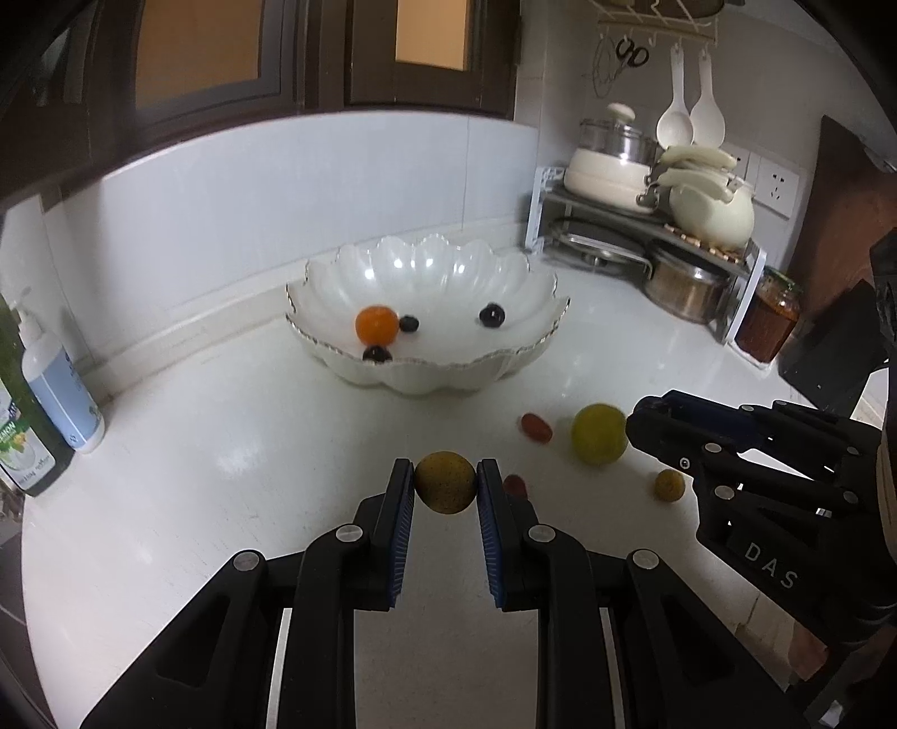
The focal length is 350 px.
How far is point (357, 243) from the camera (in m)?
0.443
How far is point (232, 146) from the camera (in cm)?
25.6
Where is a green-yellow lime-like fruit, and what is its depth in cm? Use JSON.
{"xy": [599, 433], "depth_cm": 23.3}
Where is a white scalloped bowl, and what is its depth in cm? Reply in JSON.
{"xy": [449, 270], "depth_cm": 43.8}
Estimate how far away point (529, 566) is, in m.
0.069
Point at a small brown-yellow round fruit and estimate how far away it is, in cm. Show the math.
Position in the image: (446, 484)
Edges: (445, 451), (445, 514)
Size in pixels = 514 - 451 = 63 px
Actual size ~ 2.2 cm
Depth = focal length * actual size / size in pixels = 350 * 2.2 / 63 = 12.2 cm
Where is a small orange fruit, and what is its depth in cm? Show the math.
Position in the image: (377, 324)
Edges: (355, 326), (399, 326)
Size in pixels = 399 - 355 = 44 px
Actual size ~ 4.4 cm
Depth = focal length * actual size / size in pixels = 350 * 4.4 / 44 = 35.0 cm
